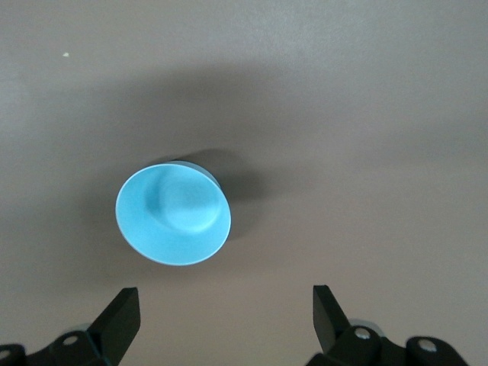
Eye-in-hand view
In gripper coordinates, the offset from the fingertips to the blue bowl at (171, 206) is 3.0 inches to the left, 0.4 inches up and 7.6 inches forward.
